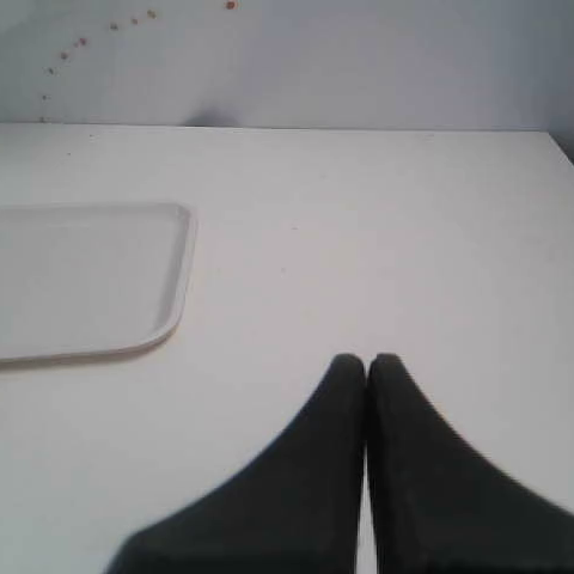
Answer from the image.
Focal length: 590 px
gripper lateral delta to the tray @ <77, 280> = 21.1 cm to the left
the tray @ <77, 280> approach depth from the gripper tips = 32.2 cm
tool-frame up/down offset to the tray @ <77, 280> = 9.7 cm down
